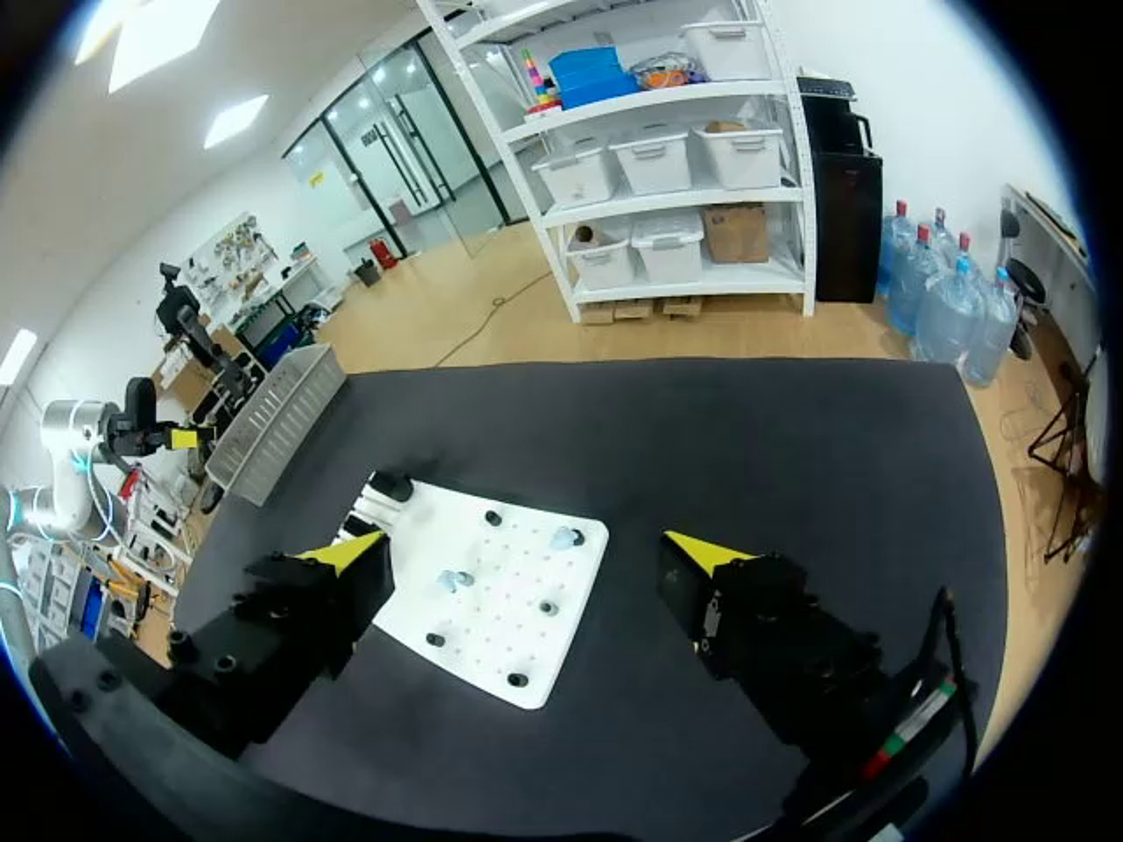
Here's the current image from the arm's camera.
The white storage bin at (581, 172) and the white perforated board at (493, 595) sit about 145 cm from each other.
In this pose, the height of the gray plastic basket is 8 cm.
